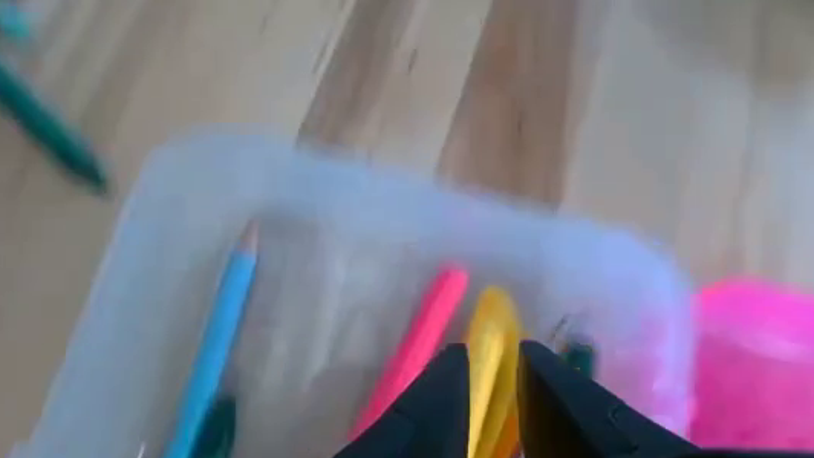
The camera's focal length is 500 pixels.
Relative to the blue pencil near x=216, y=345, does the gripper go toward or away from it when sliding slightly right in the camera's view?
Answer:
away from
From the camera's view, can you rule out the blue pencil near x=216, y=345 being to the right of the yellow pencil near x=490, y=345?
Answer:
yes
